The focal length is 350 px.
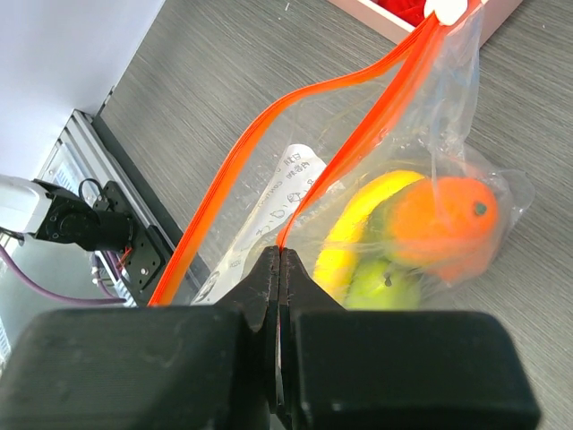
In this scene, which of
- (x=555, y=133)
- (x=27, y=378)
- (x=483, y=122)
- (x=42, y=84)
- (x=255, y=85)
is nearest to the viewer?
(x=27, y=378)

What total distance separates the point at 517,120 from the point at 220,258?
36.6 cm

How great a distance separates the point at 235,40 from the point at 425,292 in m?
0.419

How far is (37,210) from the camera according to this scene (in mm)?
421

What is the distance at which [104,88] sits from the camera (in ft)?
2.238

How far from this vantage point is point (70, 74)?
0.644m

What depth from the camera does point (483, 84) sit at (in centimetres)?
33.2

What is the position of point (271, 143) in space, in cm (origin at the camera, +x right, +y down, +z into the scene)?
(-2.1, -9.0, 44.8)

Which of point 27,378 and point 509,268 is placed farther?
point 509,268

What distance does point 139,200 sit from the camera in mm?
570

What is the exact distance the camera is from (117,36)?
64.2 centimetres

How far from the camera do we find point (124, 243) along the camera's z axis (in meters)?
0.539

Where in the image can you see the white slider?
[445,9]

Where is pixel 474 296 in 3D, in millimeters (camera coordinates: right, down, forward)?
(171, 75, 318)

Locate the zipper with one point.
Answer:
(345, 152)

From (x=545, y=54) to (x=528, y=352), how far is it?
26.2 cm

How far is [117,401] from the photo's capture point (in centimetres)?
3.0

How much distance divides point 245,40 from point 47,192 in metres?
0.330

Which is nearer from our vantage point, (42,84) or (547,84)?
(547,84)
